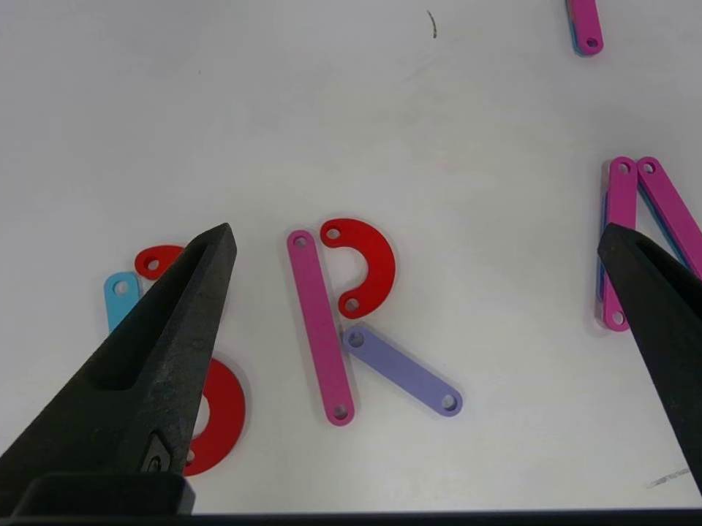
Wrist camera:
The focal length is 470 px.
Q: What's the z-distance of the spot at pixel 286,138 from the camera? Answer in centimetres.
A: about 34.9 centimetres
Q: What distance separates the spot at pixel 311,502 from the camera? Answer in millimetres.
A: about 285 millimetres
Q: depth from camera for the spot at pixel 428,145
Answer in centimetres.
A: about 34.8 centimetres
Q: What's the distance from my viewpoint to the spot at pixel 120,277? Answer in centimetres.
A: about 30.9 centimetres
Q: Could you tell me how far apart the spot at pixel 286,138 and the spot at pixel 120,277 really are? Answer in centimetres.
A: about 14.7 centimetres
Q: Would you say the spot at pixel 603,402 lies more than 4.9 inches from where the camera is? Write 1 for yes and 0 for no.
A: 1
